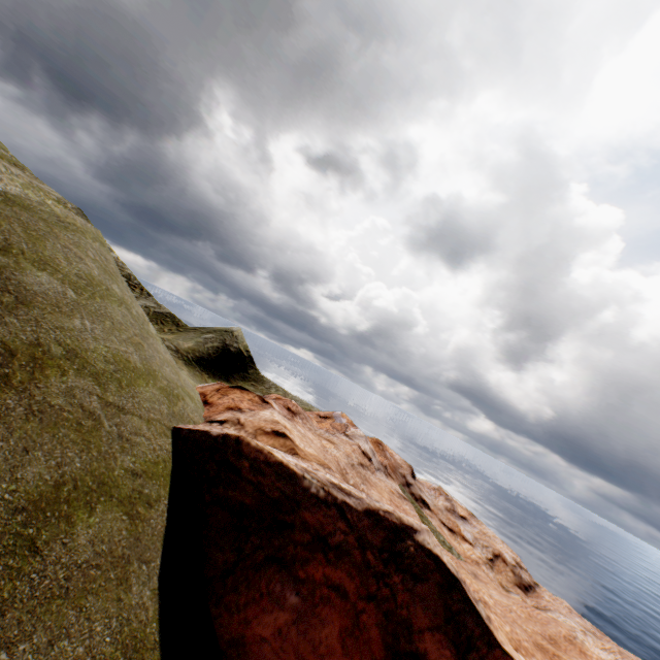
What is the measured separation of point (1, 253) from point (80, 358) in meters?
3.72

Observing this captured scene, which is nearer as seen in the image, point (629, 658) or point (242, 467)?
point (242, 467)

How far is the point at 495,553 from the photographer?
99.2ft

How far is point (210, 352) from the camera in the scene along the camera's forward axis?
3080 cm

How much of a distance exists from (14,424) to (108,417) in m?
2.31

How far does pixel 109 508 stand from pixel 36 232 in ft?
31.0

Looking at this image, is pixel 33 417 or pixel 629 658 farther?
pixel 629 658

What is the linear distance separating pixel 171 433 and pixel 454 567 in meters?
11.1

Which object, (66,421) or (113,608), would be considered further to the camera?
(66,421)

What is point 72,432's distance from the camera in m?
8.45

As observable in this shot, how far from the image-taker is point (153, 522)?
9.37 m

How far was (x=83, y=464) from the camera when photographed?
8.31 meters

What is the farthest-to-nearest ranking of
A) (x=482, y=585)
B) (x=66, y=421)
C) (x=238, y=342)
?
(x=238, y=342) → (x=482, y=585) → (x=66, y=421)

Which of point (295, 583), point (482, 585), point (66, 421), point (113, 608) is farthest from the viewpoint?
point (482, 585)

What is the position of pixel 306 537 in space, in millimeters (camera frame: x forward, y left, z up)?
(11086, 779, -6981)

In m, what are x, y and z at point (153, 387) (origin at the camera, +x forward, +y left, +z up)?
(12.18, 6.53, -2.11)

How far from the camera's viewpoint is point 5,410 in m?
7.45

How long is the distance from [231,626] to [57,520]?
5923mm

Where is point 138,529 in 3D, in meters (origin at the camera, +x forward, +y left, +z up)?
(8.88, 5.14, -5.37)

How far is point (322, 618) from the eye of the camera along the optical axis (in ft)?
32.8

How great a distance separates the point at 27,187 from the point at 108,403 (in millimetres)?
42958

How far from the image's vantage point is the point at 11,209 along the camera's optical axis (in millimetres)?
11055

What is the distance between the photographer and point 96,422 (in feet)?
30.2
